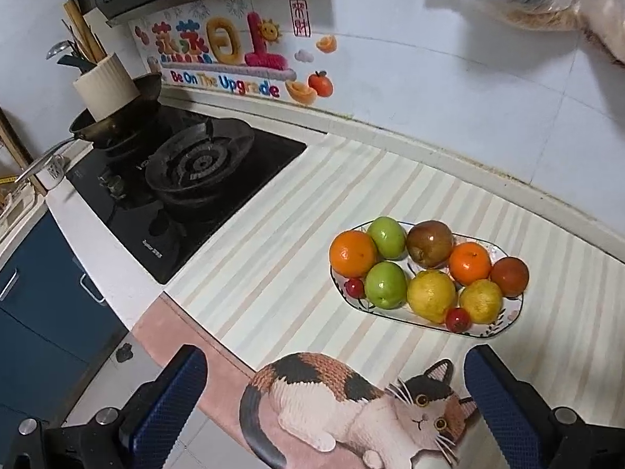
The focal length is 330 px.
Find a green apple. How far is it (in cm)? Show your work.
Location: (385, 231)
Endpoints: (377, 218), (400, 256)
Apparent span = √((400 − 377)² + (256 − 218)²) = 44 px
True span ≈ 6.2 cm
Depth = focal length × true span / apparent span = 330 × 6.2 / 44 = 46.5 cm
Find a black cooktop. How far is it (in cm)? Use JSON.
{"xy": [162, 229], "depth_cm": 55.4}
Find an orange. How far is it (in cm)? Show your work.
Location: (353, 253)
Endpoints: (336, 272), (368, 236)
Apparent span = √((368 − 336)² + (272 − 236)²) = 48 px
True span ≈ 6.2 cm
Depth = focal length × true span / apparent span = 330 × 6.2 / 48 = 42.6 cm
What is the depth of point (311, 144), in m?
0.66
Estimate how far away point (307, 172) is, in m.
0.61
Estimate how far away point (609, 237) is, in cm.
42.4
